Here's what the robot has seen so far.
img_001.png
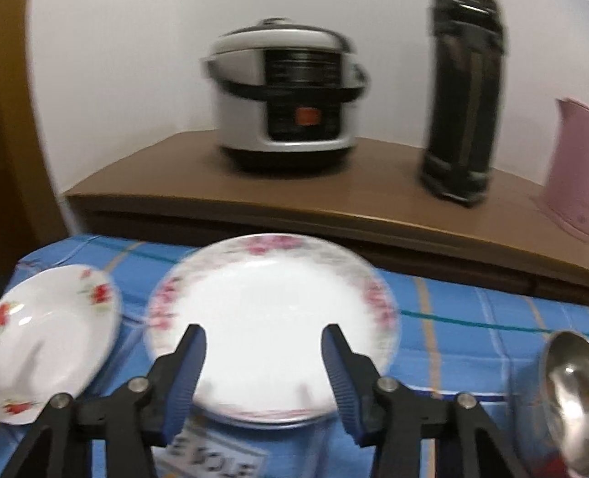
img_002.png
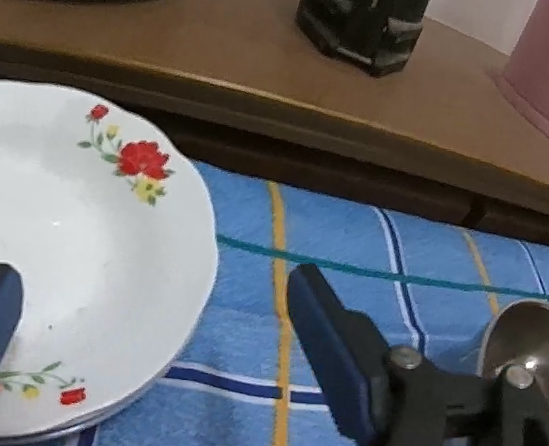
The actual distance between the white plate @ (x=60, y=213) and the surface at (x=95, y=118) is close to 5.2 cm.
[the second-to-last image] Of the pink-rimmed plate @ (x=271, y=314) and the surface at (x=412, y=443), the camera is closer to the surface at (x=412, y=443).
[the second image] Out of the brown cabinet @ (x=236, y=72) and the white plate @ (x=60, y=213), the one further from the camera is the brown cabinet.
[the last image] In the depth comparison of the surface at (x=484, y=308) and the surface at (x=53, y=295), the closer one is the surface at (x=53, y=295).
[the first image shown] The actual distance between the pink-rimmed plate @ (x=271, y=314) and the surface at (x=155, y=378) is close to 15.4 cm.
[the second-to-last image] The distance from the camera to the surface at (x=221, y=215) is 31.0 cm.
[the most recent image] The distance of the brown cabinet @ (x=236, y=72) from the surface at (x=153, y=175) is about 10.7 cm.
